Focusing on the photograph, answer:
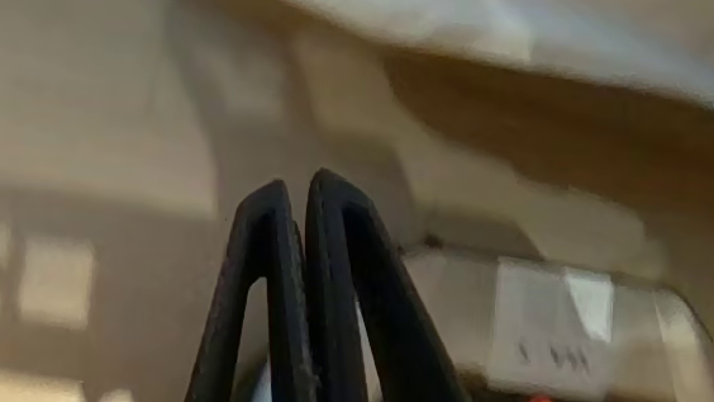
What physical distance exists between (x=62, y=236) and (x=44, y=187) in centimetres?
5.5

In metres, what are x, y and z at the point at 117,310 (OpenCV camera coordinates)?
(-0.252, 0.114, 0.836)

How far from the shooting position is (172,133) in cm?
87.8

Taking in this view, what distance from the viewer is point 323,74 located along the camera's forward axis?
37.10 inches

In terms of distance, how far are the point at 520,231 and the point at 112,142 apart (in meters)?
0.48

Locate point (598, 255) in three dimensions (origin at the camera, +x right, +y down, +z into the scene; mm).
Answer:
(278, 65, 1020)

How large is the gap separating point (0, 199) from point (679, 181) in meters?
0.79

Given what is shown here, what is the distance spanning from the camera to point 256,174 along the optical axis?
2.950 feet

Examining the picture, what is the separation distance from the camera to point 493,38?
0.65m

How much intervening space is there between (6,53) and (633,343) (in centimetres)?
66.4

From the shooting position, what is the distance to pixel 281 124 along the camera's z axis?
91.9 cm

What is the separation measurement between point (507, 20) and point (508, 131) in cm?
37.7

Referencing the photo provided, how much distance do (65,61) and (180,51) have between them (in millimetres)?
125

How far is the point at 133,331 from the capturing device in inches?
32.99

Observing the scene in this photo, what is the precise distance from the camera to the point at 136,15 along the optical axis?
88.3 centimetres

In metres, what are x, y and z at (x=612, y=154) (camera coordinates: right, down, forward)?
(0.298, -0.054, 1.044)

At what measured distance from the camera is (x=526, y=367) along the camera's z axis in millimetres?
667

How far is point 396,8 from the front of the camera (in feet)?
2.05
